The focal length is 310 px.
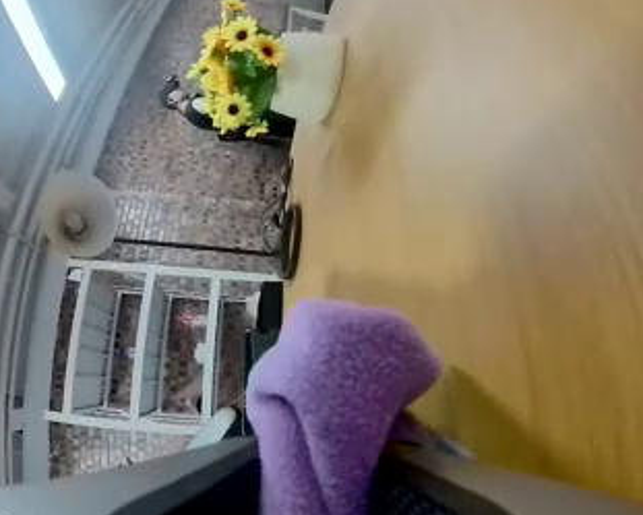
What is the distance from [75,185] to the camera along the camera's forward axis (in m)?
0.43

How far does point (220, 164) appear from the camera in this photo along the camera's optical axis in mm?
2869

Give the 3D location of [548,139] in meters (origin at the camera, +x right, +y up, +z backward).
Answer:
(0.078, 0.042, -0.092)

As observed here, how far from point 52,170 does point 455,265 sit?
3.08m

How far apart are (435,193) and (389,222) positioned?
0.175 ft

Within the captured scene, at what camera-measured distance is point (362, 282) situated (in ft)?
0.80

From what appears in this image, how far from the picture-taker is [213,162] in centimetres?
286.1

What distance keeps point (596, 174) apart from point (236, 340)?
2557 mm

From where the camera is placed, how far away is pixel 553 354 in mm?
83

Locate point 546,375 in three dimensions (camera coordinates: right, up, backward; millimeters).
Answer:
(72, -36, -83)

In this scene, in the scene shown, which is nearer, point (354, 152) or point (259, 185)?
point (354, 152)

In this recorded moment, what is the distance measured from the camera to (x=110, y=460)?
73.76 inches

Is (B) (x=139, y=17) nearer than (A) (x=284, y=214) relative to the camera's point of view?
No

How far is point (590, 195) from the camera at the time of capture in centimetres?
7.7

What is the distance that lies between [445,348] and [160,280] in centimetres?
225.0

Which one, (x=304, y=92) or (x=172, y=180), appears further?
(x=172, y=180)

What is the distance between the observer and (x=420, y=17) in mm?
184

